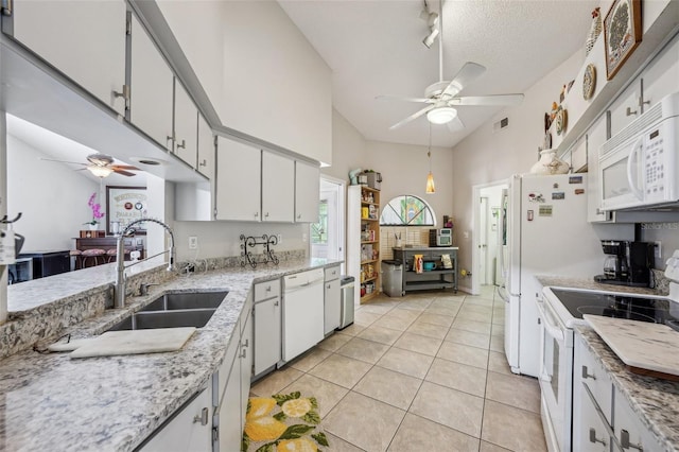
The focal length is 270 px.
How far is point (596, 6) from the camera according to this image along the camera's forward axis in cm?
221

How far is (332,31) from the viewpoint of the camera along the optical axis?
2.71 metres

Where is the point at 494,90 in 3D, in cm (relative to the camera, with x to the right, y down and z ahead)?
(209, -182, 362)

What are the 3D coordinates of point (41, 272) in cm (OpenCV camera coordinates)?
(-240, 37, 217)

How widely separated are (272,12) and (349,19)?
0.71m

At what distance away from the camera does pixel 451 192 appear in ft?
18.9

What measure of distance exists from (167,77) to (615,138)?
2.47 metres

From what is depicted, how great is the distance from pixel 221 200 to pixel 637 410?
2.46 metres

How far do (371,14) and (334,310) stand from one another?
2.97 meters

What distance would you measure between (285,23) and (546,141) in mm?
3106

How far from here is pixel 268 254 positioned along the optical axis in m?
3.00

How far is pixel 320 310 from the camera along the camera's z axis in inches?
111

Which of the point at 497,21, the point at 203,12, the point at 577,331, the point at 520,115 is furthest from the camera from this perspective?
the point at 520,115

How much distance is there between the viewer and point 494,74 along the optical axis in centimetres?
327

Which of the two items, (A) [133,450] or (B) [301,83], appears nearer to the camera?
(A) [133,450]

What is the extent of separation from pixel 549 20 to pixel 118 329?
392 cm

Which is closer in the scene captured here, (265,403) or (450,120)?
(265,403)

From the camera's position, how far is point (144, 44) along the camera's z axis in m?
1.16

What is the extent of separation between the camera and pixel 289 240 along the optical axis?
340cm

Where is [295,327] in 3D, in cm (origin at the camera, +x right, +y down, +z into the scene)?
(-41, 94, 249)

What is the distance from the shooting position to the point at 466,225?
5.34 meters

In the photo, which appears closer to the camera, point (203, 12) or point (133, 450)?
point (133, 450)

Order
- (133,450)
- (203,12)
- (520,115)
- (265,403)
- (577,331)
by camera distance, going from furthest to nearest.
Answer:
(520,115), (265,403), (203,12), (577,331), (133,450)
